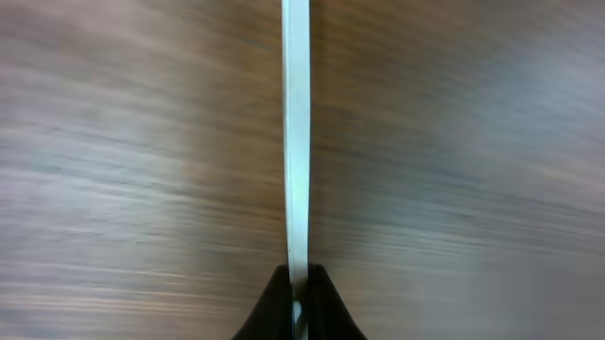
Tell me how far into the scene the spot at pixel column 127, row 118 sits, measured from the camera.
7.6 centimetres
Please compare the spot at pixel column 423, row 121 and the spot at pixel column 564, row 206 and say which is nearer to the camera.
the spot at pixel column 423, row 121
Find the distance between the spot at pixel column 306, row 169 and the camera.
8.9 centimetres
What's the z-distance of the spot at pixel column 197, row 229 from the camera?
9.5 centimetres
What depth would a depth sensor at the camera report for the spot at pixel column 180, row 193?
8.8 centimetres
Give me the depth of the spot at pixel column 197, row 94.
7.5 centimetres
